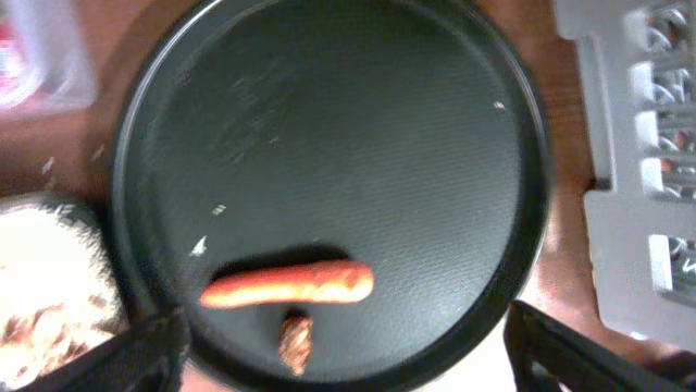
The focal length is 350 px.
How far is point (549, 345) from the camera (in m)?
0.07
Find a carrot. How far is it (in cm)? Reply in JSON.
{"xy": [324, 282], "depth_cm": 26.8}
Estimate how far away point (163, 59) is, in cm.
23.5
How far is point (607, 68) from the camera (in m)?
0.31
